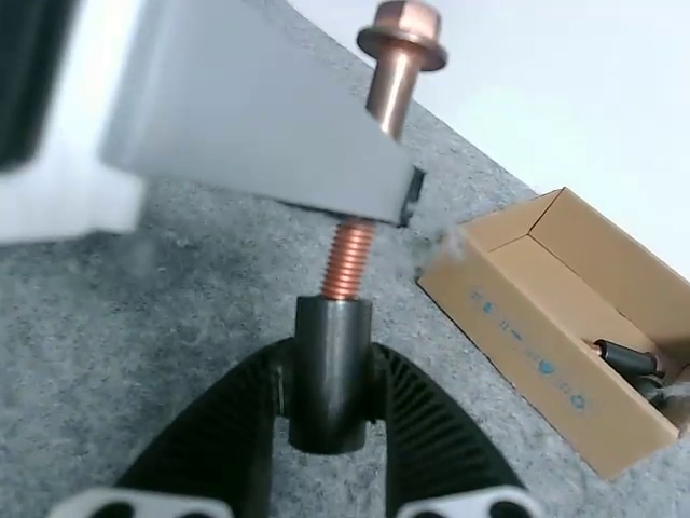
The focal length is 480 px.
Given point (290,247) and point (251,416), the farther one from the lens is point (290,247).
A string stretched from point (96,212) to point (251,416) would measure 6 centimeters.
From point (319,400) to point (179,237) it is 20 centimeters.
Point (396,394) sits 11 centimeters from the camera.
The scene depth at point (179,237) is 28 centimeters.
The range from the camera to point (319,400) is 11 centimeters.
The distance between the lens and point (96,212) is 5 centimeters.
Point (516,59) has a depth from the camera of 46 centimeters.
